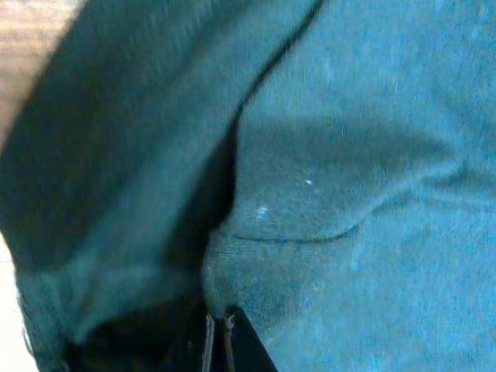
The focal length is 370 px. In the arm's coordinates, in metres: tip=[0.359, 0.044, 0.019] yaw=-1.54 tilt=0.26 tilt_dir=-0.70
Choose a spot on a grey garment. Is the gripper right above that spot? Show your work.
Grey garment: pixel (393, 121)
Spot straight below the gripper: (205, 277)
Error right in the image ≈ 0.060 m
Error up in the image ≈ 0.049 m
Image right, in the arm's axes = (cos(yaw), sin(yaw)) = (cos(-1.54), sin(-1.54)) = (0.031, -1.000)
Image up, in the arm's axes = (-sin(yaw), cos(yaw)) = (1.000, 0.031)
Move = error right × image right + error up × image up = 0.060 × (0.031, -1.000) + 0.049 × (1.000, 0.031) = (0.051, -0.058) m
New position = tip + move = (0.359, 0.044) + (0.051, -0.058) = (0.410, -0.014) m
Length of the move = √(0.051² + (-0.058)²) = 0.077 m
Lined up (within 0.02 m)? 0.077 ≥ 0.02, so no
